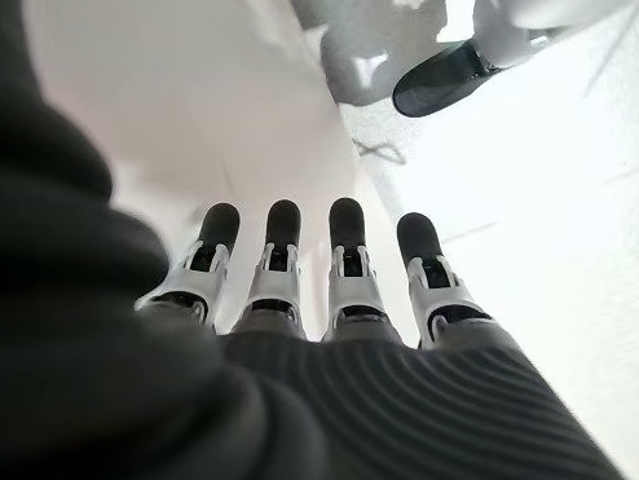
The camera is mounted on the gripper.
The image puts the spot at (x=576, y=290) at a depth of 51 centimeters.
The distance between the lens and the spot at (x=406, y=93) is 48 centimeters.
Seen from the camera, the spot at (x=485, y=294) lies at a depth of 53 centimeters.
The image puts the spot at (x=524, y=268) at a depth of 51 centimeters.
